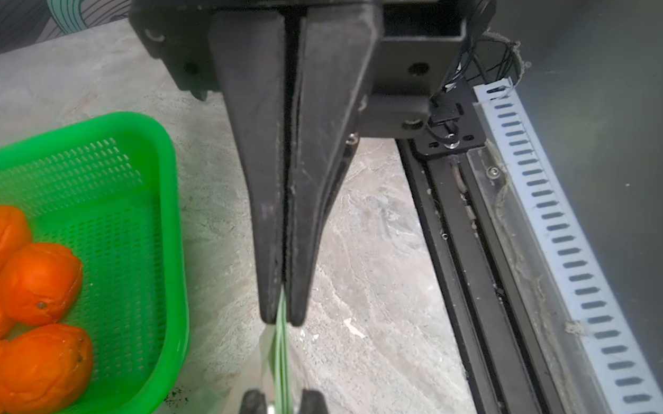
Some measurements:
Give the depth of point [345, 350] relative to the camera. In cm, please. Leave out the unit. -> 33.2
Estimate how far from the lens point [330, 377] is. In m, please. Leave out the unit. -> 0.324
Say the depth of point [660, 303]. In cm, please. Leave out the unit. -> 33.8
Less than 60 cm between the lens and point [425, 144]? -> yep
